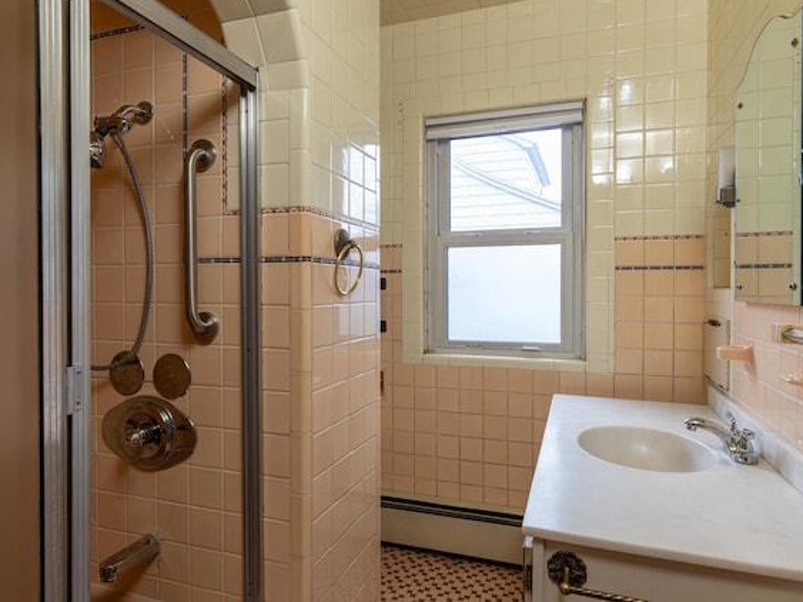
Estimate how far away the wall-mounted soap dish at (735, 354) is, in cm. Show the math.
Edge pixels: (716, 354), (753, 355)
True span ≈ 11.4 cm
Apparent span = √((753 - 716)² + (355 - 354)²) = 37 px
Focal length ≈ 490 px
Depth = focal length · true span / apparent span = 490 · 11.4 / 37 = 151.0 cm
